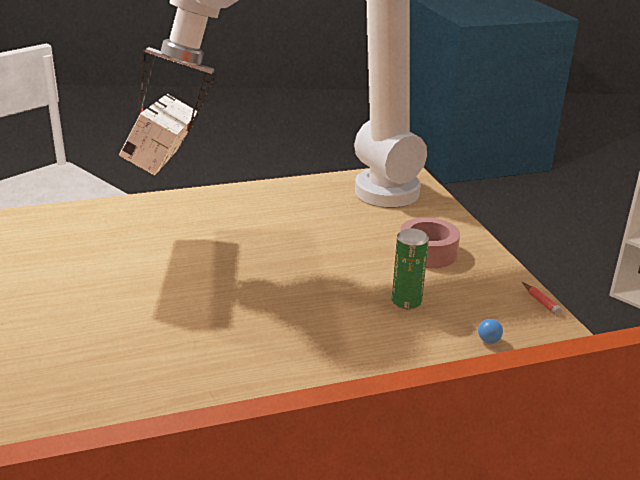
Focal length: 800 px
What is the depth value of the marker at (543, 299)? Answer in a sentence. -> Looking through the camera, the marker at (543, 299) is about 1.39 metres away.
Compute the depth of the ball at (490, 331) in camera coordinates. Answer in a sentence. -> Looking through the camera, the ball at (490, 331) is about 1.27 metres away.
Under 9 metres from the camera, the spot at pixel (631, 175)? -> Yes.
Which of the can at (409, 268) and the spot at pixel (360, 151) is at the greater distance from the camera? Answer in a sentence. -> For the can at (409, 268) versus the spot at pixel (360, 151), the deeper object is the spot at pixel (360, 151).
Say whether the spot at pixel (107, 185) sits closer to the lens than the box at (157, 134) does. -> No.
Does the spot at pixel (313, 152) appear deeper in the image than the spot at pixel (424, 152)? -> Yes.
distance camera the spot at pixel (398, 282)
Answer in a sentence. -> The spot at pixel (398, 282) has a depth from the camera of 1.35 metres.
